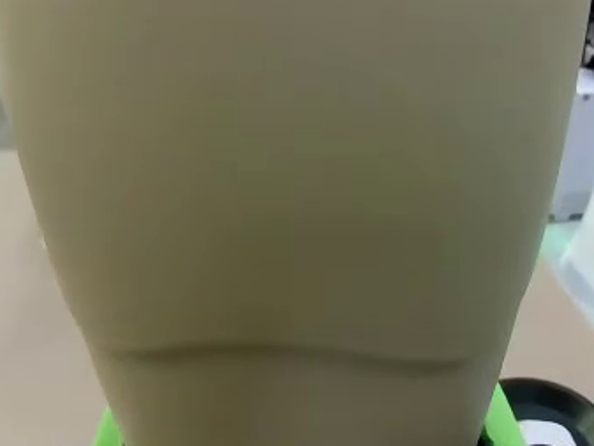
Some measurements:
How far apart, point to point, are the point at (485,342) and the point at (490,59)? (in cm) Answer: In the real scene, the point at (485,342) and the point at (490,59) are separated by 4.3cm, point to point.
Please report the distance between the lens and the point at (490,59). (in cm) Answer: In this image, the depth of the point at (490,59) is roughly 6.0cm.
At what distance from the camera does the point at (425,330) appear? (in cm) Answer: From where the picture was taken, the point at (425,330) is about 7.9cm away.
